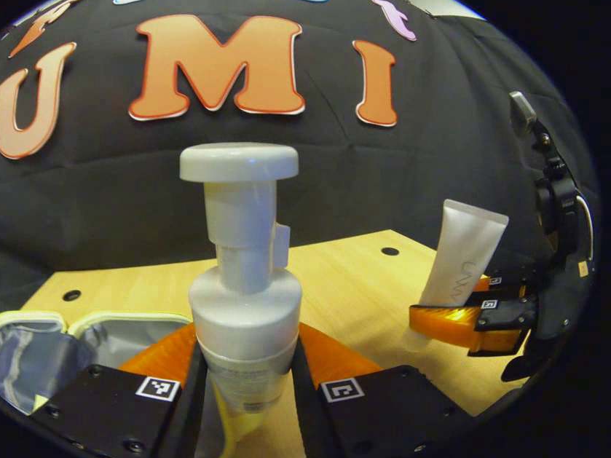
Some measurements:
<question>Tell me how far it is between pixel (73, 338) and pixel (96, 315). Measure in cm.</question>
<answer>6.7</answer>
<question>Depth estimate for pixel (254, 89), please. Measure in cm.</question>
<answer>41.2</answer>
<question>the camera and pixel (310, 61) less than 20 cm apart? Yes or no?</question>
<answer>no</answer>
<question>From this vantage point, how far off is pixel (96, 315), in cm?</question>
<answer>23.0</answer>
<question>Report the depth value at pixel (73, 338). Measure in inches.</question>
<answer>6.6</answer>
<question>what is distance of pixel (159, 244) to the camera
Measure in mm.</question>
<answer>484</answer>
